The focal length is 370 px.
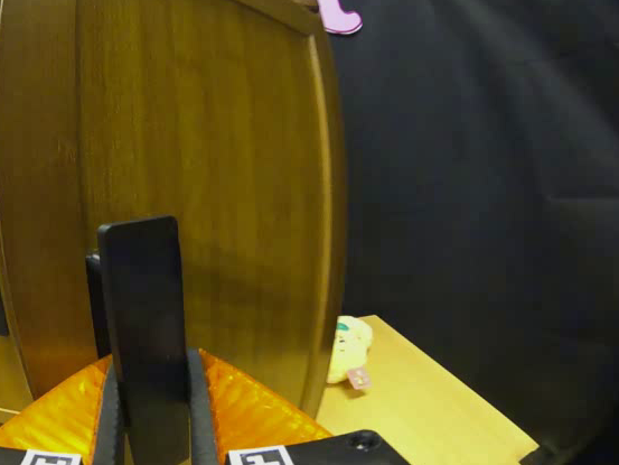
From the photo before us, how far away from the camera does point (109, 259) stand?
95 millimetres

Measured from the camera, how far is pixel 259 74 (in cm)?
22.5

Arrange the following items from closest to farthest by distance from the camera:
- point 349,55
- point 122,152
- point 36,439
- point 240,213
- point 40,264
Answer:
1. point 36,439
2. point 40,264
3. point 122,152
4. point 240,213
5. point 349,55

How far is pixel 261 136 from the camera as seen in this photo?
23.2 centimetres

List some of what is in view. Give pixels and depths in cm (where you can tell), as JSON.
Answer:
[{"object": "table", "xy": [439, 429]}, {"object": "small toy", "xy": [350, 346], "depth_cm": 64.6}]

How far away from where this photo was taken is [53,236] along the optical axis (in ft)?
0.36

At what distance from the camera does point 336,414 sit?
0.53 metres

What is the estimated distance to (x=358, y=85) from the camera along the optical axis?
2.811 ft

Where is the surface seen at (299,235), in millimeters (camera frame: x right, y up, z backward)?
(-8, -3, -291)

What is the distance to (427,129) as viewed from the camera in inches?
36.30

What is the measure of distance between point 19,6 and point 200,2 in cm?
11.8

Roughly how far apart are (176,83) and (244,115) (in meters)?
0.06

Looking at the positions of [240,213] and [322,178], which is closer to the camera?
[240,213]

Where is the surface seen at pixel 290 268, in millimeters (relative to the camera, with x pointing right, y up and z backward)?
(-14, -32, -284)

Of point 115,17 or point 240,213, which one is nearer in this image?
point 115,17

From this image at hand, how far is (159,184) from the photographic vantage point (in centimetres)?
15.9

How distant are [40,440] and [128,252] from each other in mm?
73

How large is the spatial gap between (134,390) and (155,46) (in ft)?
0.58
